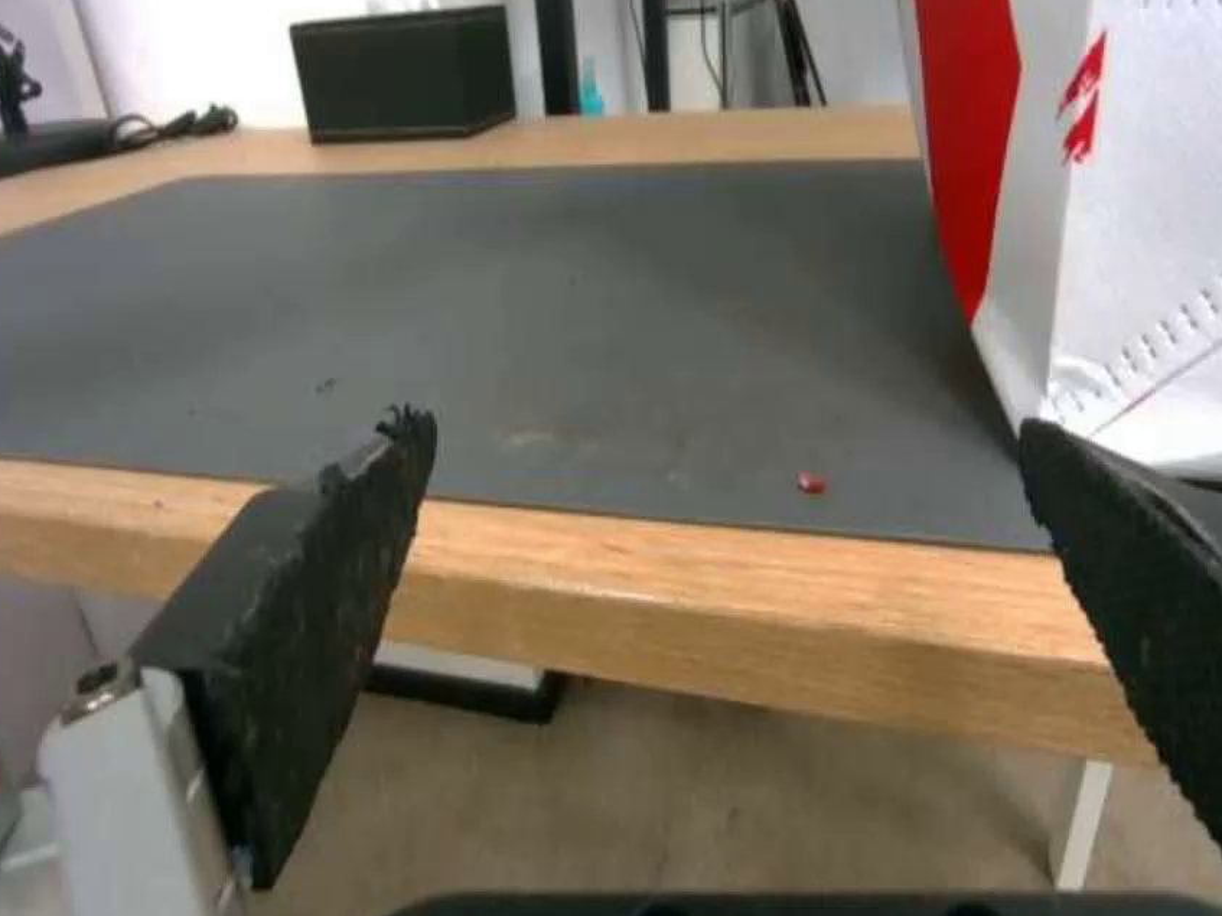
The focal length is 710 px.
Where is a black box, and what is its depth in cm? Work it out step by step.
Location: (427, 72)
Opposite edges: (302, 86), (511, 68)
Size in the image = sqrt((511 - 302)^2 + (86 - 68)^2) = 210 px
Physical size ≈ 22.8 cm
Distance = focal length * physical size / size in the image = 710 * 22.8 / 210 = 77.1 cm
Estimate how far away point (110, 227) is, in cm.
57.4
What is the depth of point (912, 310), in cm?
34.1
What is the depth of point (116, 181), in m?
0.732
